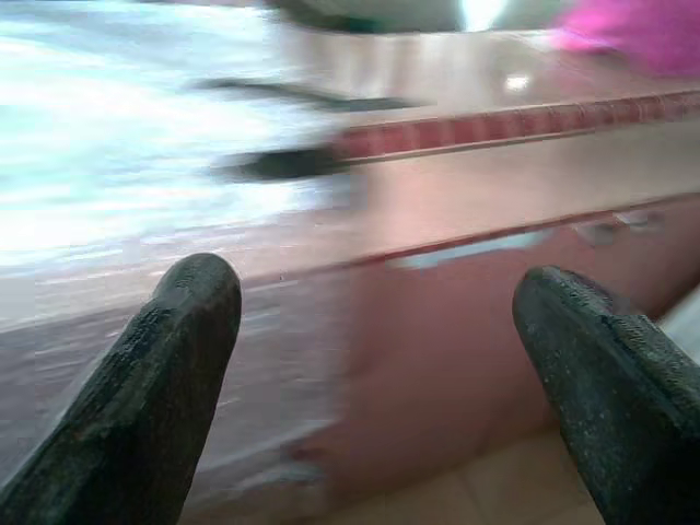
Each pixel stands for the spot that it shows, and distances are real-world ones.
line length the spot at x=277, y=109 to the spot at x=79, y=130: 0.082 m
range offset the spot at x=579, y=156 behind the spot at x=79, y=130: 0.102 m
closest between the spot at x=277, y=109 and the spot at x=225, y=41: the spot at x=277, y=109
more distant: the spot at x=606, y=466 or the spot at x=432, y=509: the spot at x=432, y=509
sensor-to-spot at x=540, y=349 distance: 0.090 m
